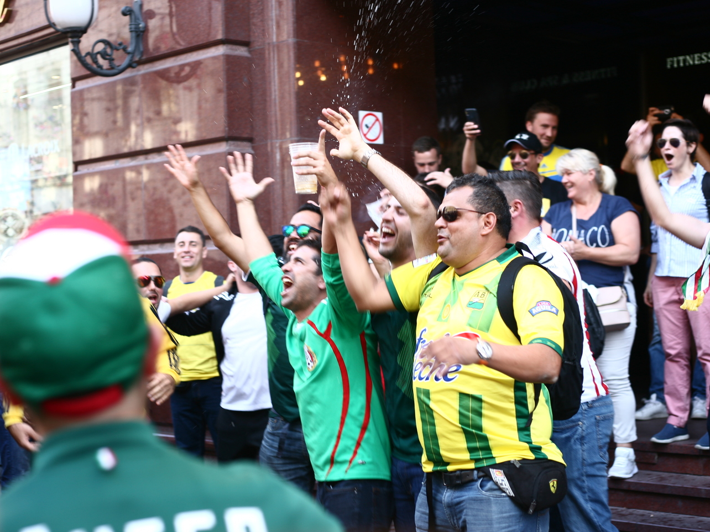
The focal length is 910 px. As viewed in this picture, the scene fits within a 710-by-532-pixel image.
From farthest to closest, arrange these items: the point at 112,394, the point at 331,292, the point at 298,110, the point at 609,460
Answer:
the point at 298,110 > the point at 609,460 > the point at 331,292 > the point at 112,394

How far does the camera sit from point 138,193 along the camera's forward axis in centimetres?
835

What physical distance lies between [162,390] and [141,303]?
9.37 ft

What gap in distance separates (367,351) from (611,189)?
3.25 m

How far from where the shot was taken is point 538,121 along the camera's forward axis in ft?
23.2

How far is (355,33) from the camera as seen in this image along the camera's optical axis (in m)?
7.90

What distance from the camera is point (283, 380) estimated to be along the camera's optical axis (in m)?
5.19

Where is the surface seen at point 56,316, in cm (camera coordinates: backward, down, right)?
(-131, 7, -43)

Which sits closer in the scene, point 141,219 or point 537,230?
point 537,230

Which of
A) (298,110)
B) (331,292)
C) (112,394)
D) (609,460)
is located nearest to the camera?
(112,394)

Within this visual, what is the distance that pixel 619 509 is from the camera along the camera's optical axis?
18.9ft

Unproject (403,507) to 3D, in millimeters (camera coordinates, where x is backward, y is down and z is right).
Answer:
(-4211, 1122, 227)

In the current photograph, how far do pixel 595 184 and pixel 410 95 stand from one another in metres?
2.41

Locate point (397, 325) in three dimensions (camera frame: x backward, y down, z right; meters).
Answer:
(-4.21, 0.28, 0.20)

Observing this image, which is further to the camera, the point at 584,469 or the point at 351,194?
the point at 351,194

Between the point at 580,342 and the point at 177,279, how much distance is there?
13.2 ft

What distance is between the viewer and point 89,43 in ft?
28.6

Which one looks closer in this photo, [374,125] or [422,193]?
[422,193]

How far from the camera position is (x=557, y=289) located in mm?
3638

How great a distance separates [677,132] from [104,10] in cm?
536

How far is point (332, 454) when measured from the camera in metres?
4.09

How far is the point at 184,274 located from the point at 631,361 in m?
5.47

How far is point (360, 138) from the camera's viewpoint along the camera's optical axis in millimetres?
4422
